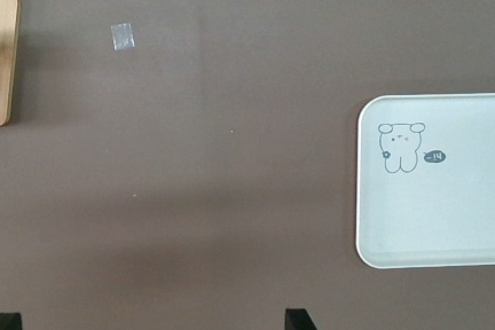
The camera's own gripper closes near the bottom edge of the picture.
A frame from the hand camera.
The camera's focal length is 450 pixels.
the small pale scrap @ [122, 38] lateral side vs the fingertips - left
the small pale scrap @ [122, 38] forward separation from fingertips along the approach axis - 15 in
